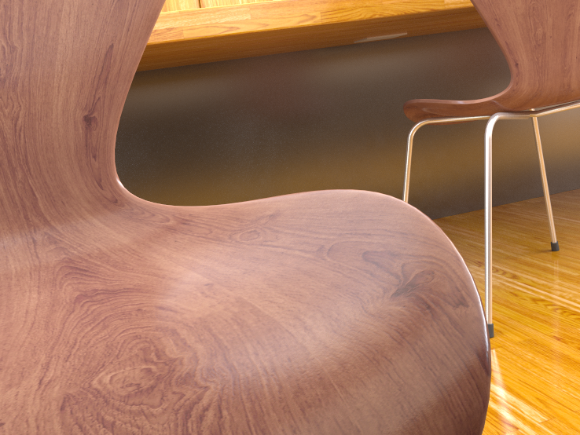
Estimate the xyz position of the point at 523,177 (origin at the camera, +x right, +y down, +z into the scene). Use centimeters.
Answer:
(75, -13, 222)

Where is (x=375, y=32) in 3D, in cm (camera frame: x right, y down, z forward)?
(20, -43, 163)

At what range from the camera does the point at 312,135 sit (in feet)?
6.58

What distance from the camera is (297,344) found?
212mm

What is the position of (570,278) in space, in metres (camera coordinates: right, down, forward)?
(0.57, 0.12, 1.40)

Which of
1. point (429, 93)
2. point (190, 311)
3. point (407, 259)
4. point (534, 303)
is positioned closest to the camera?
point (407, 259)

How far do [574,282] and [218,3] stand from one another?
132 centimetres

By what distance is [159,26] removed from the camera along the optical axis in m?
1.15

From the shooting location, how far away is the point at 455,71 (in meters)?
2.10

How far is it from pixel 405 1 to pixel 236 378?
1168mm

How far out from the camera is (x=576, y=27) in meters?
1.16

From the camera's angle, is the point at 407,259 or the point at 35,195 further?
the point at 35,195

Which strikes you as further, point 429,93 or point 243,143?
point 429,93

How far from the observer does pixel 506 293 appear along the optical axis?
1372mm

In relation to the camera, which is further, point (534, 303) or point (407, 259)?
point (534, 303)

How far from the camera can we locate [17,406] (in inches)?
8.7

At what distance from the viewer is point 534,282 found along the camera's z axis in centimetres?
141

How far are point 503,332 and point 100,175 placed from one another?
931 mm

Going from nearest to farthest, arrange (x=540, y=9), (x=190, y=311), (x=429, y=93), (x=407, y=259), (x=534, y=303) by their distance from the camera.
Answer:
(x=407, y=259) < (x=190, y=311) < (x=540, y=9) < (x=534, y=303) < (x=429, y=93)

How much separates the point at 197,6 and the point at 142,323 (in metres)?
1.94

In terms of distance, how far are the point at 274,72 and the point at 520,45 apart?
919 millimetres

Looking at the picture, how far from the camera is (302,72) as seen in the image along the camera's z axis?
197 centimetres

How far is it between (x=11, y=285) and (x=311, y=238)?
166 mm
